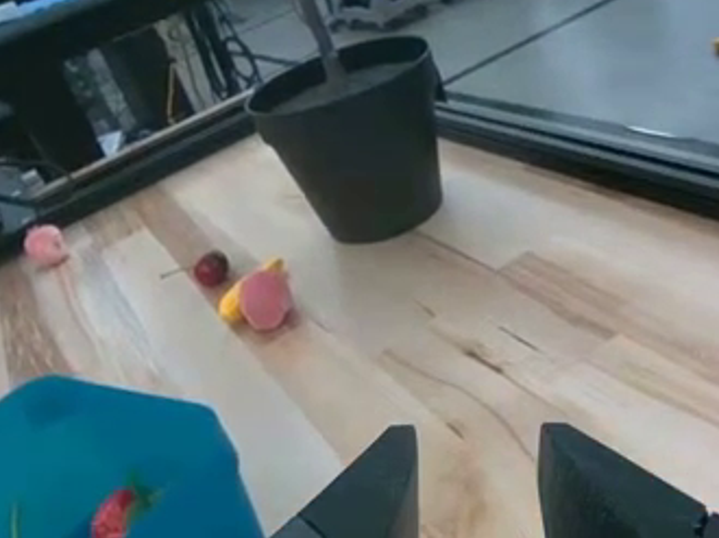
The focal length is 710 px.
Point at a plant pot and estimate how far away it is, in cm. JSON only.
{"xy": [354, 140], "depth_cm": 41.0}
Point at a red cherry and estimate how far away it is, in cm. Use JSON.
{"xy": [214, 266], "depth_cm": 47.7}
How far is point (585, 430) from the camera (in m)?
0.284
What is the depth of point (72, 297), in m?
0.535
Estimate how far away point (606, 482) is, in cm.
8.2
